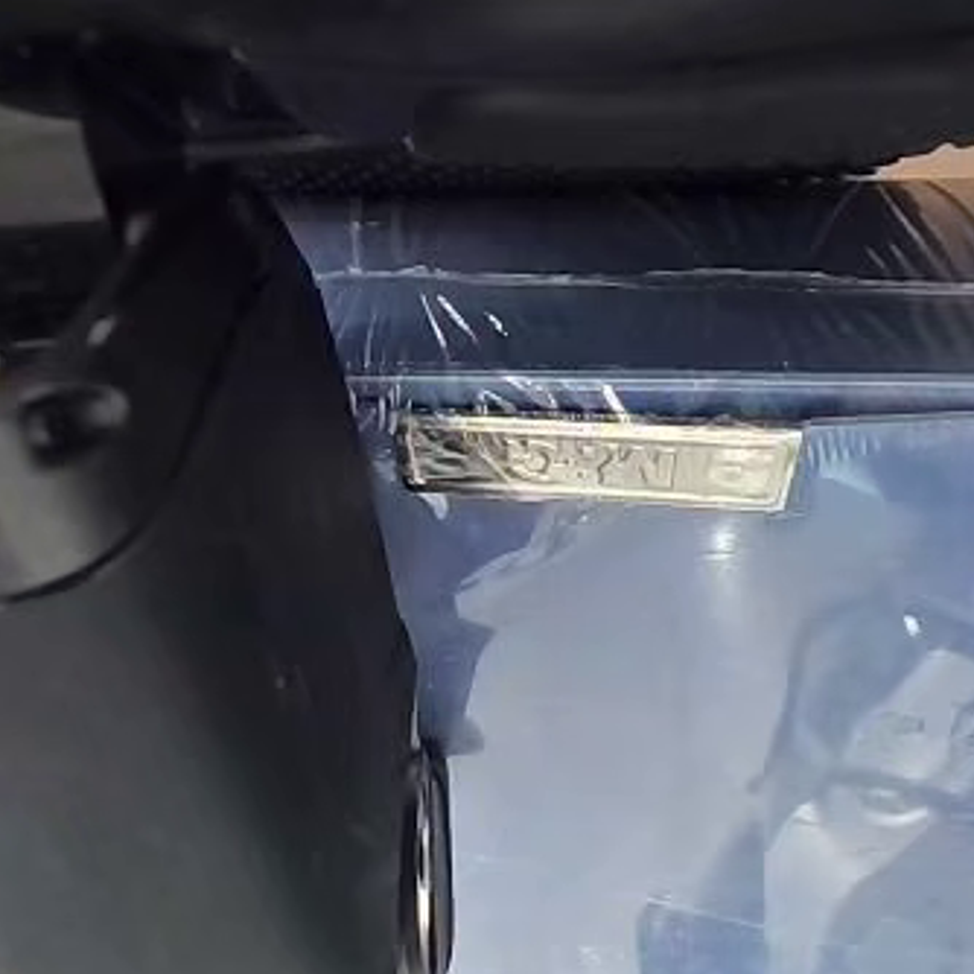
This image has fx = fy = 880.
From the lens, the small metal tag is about nine centimetres away.
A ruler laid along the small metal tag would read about four centimetres.
